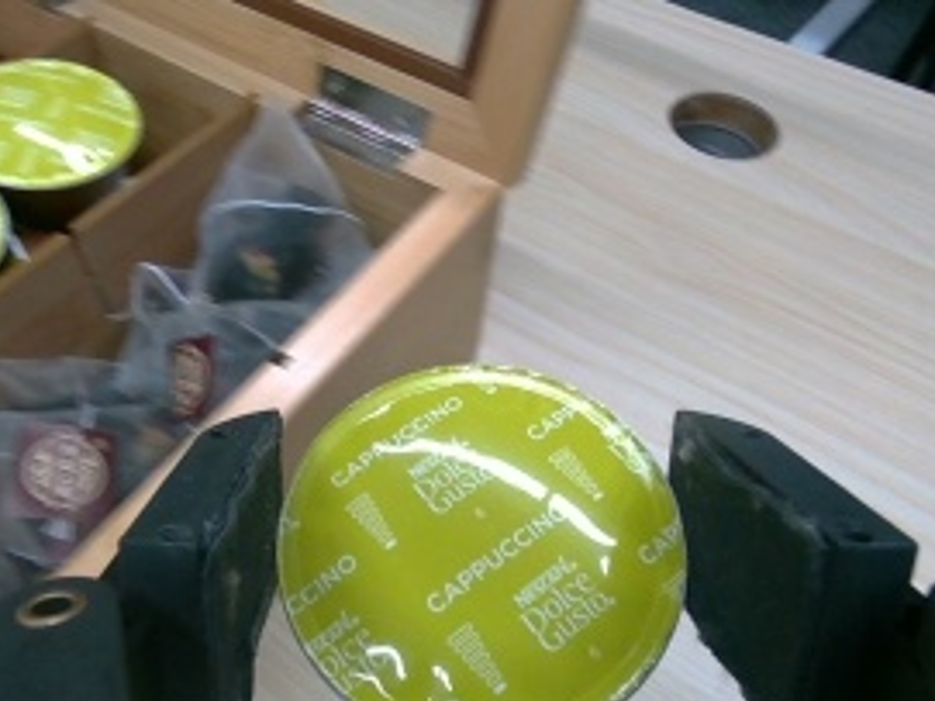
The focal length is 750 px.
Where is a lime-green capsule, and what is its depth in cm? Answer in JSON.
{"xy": [481, 557], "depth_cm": 8.7}
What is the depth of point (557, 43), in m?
0.183
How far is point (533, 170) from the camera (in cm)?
31.9
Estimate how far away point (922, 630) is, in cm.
6.6
